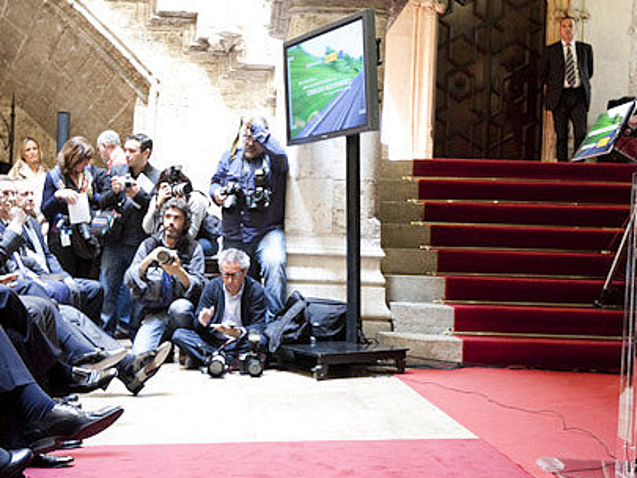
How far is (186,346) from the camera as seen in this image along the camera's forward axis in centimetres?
607

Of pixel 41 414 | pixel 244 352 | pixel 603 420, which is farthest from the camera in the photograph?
pixel 244 352

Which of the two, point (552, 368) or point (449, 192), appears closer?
point (552, 368)

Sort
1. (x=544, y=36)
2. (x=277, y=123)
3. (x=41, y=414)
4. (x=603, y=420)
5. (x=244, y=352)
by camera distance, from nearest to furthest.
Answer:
(x=41, y=414) → (x=603, y=420) → (x=244, y=352) → (x=277, y=123) → (x=544, y=36)

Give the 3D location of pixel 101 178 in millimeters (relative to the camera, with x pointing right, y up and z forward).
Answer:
(-1527, 426, 6955)

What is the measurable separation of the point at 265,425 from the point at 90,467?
1023 millimetres

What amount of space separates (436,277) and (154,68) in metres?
3.13

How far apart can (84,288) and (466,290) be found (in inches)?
105

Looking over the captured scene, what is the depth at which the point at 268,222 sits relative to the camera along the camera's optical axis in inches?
270

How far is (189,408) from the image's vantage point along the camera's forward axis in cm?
485

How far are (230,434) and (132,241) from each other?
9.67 feet

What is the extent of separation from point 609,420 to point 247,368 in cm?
211

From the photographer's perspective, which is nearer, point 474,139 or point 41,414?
point 41,414

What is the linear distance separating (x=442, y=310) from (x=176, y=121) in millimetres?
3071

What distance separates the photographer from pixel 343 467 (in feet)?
12.1

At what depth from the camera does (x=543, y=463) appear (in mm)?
3798

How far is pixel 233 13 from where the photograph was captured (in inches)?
333

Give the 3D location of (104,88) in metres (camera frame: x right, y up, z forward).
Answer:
(-1.94, 1.36, 8.96)

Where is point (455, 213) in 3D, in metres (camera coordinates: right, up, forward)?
(1.07, 0.20, 7.96)

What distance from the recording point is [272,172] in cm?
686

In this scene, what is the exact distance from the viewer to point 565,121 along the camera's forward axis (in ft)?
34.7

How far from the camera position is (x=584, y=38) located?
1186 centimetres

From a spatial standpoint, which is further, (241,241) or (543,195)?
(543,195)
